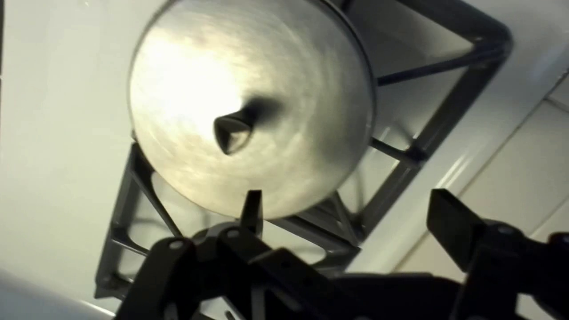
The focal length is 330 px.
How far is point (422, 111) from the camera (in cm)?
29.4
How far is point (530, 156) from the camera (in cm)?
28.3
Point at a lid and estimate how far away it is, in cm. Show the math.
Location: (254, 88)
Edges: (130, 109), (374, 109)
Apparent span = 374 - 130 = 244 px
Actual span ~ 15.4 cm
Depth = focal length * actual span / apparent span = 330 * 15.4 / 244 = 20.8 cm
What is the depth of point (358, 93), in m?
0.19
